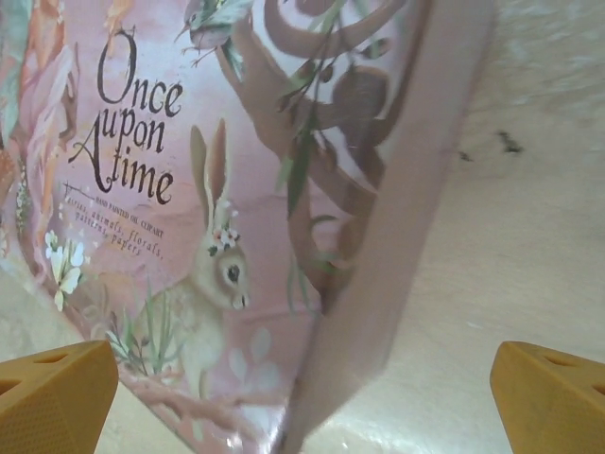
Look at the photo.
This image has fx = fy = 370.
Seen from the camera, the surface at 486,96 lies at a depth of 146 mm.
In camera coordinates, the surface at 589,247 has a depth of 127 mm.
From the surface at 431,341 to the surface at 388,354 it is 20 mm.
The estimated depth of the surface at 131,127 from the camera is 132 mm.
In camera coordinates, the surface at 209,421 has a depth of 106 mm.
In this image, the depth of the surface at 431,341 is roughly 156 mm.
